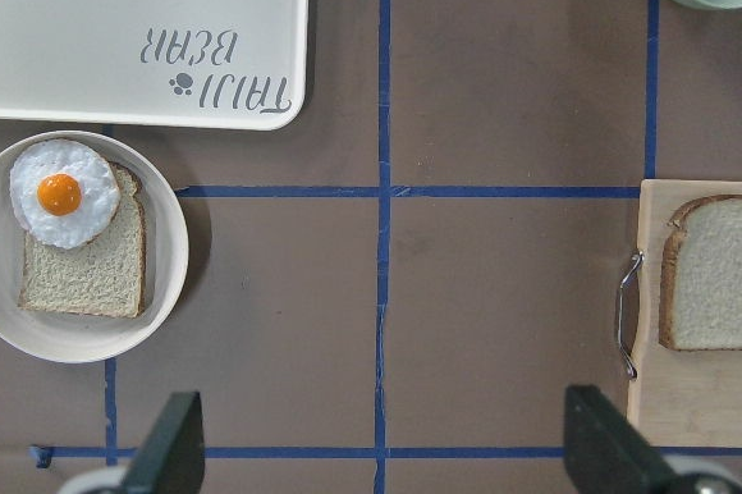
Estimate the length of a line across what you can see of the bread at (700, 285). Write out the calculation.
True span ≈ 13.3 cm
Opposite edges: (700, 199), (700, 350)
Span in the image = 350 - 199 = 151 px
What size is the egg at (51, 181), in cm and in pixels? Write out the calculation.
True span ≈ 9.3 cm
Opposite edges: (22, 152), (101, 231)
Span in the image = sqrt((101 - 22)^2 + (231 - 152)^2) = 112 px
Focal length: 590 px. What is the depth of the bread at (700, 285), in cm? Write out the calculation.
Depth = focal length * true span / span in the image = 590 * 13.3 / 151 = 52.0 cm
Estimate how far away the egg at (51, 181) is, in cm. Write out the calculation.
Depth = focal length * true span / span in the image = 590 * 9.3 / 112 = 49.0 cm
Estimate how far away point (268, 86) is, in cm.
51.9
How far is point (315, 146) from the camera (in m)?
0.52
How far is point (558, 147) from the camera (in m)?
0.53
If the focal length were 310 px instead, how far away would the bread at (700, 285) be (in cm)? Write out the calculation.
Depth = focal length * true span / span in the image = 310 * 13.3 / 151 = 27.3 cm
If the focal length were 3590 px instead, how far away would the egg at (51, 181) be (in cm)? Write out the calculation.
Depth = focal length * true span / span in the image = 3590 * 9.3 / 112 = 298.1 cm
